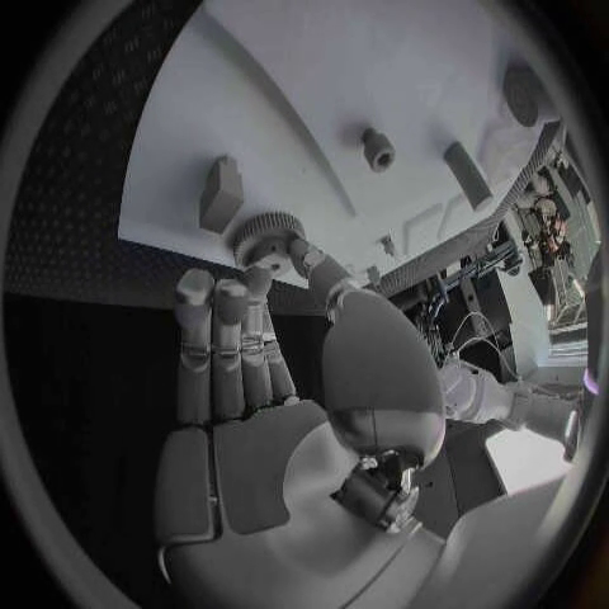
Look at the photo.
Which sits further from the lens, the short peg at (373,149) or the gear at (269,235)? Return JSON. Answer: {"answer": "gear"}
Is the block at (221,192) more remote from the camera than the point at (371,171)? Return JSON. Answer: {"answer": false}
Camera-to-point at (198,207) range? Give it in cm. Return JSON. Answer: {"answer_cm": 9}
